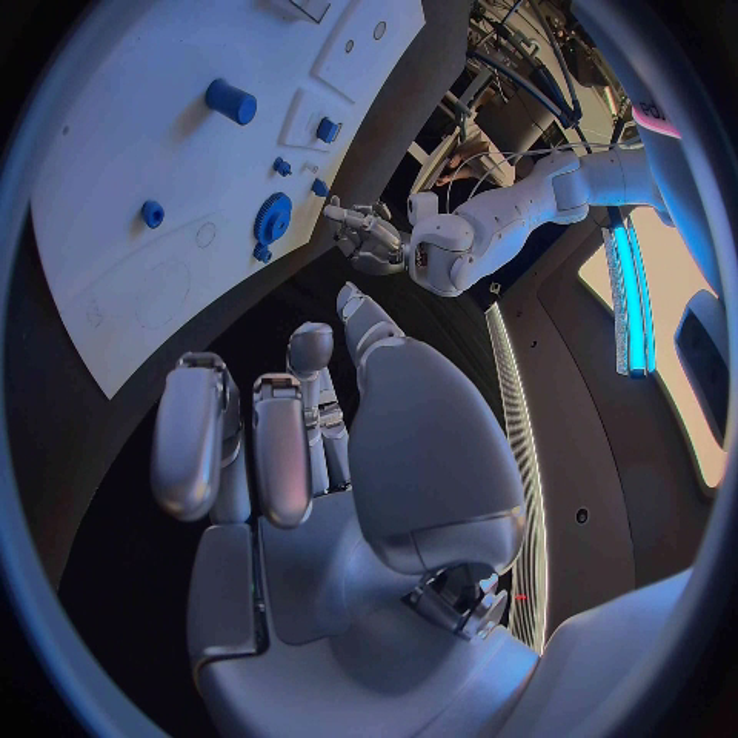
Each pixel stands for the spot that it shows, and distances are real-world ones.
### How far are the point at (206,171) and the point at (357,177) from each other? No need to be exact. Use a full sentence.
The straight-line distance between the point at (206,171) and the point at (357,177) is 37 cm.

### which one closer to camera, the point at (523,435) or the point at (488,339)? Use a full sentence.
Looking at the point at (523,435) and the point at (488,339), the camera sits closer to the point at (523,435).

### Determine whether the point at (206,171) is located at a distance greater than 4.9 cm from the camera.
Yes.

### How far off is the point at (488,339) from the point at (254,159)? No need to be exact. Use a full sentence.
Going straight from the point at (254,159) to the point at (488,339) covers 278 cm.

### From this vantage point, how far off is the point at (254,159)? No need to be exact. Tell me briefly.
The point at (254,159) is at a depth of 14 cm.

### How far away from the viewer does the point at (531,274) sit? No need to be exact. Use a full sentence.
The distance from the camera to the point at (531,274) is 226 cm.

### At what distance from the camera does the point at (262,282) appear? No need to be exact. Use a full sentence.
In this image, the depth of the point at (262,282) is roughly 33 cm.

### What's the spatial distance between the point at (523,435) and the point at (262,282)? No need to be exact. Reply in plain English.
Straight-line distance, the point at (523,435) to the point at (262,282): 196 cm.

